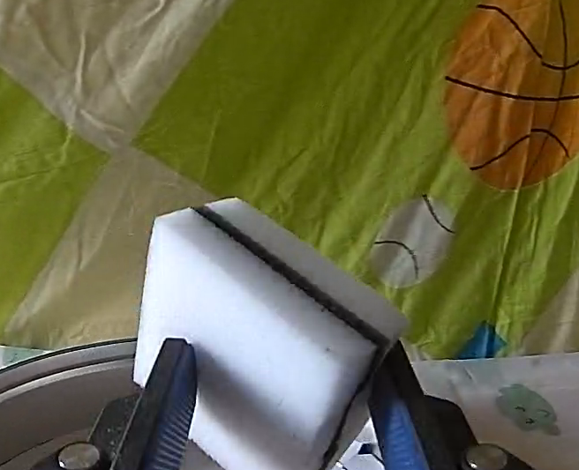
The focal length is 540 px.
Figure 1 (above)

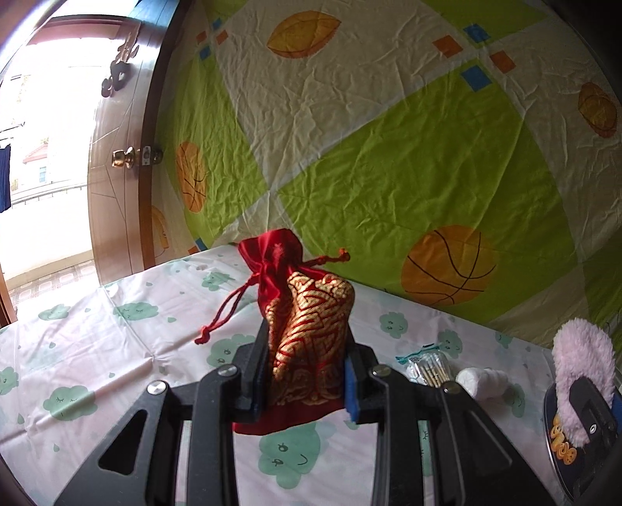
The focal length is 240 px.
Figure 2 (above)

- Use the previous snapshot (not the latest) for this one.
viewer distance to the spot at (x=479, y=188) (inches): 14.8
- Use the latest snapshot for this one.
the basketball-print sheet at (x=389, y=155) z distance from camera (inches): 11.5
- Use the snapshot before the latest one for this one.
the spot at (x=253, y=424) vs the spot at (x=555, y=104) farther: spot at (x=555, y=104)
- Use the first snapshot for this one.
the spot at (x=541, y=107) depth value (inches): 14.0
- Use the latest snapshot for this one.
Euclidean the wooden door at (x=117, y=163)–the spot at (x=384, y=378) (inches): 29.7
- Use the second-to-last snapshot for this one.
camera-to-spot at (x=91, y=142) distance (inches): 14.1
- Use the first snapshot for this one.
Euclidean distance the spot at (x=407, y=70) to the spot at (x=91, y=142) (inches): 8.9
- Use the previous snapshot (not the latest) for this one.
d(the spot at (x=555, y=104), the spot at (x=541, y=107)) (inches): 0.5
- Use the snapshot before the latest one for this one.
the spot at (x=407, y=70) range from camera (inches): 14.2
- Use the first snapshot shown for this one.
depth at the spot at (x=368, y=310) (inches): 4.4
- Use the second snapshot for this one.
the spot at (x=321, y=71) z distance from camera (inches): 11.3
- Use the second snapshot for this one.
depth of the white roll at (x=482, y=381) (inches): 6.4
